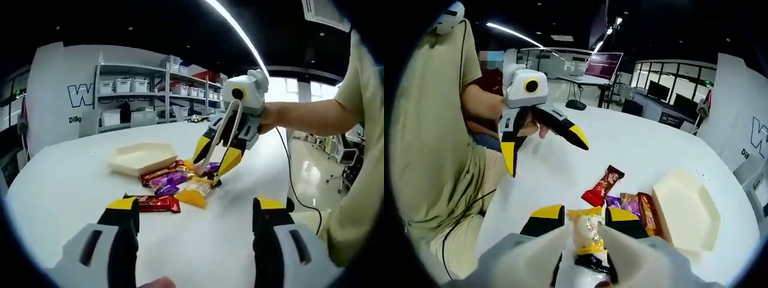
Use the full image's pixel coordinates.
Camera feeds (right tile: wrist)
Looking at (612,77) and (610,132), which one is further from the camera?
(612,77)

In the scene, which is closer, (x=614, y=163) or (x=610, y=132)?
(x=614, y=163)

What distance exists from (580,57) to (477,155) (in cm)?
523.1

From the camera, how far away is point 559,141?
322 millimetres

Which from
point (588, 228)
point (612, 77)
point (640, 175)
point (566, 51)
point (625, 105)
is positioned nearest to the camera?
point (588, 228)

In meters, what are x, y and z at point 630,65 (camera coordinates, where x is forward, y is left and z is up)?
(1.981, -0.953, 1.722)

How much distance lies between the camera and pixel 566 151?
0.290 meters

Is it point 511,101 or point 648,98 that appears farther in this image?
point 648,98

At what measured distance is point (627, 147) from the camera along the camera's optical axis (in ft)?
1.155

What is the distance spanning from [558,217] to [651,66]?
592.7 cm

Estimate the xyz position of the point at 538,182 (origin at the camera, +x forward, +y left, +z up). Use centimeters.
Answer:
(20.7, 7.7, -5.5)

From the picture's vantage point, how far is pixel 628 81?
4400 millimetres

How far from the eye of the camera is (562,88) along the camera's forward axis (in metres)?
3.794

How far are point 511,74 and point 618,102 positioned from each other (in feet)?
13.655

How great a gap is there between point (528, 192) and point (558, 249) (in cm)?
14.2

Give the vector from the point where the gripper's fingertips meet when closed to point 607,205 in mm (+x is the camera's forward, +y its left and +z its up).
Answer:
(61, -29, -33)

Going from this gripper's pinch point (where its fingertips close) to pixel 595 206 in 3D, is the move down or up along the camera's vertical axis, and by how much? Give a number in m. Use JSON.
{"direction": "down", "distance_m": 0.033}

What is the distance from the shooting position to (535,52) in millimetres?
3873

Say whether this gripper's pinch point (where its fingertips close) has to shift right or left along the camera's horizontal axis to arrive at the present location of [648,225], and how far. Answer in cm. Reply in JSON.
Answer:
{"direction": "right", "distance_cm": 8.9}

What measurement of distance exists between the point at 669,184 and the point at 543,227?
27.2cm

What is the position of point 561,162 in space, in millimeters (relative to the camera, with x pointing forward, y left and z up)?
(260, 45, -24)

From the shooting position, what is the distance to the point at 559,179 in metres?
0.222

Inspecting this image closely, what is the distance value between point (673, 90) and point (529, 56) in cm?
579.1

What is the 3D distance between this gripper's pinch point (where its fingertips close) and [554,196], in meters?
0.086

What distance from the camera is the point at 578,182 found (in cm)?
22.3

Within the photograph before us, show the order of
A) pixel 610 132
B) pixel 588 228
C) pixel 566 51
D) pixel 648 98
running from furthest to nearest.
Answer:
pixel 566 51
pixel 648 98
pixel 610 132
pixel 588 228

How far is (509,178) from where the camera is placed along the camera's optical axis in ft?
0.656
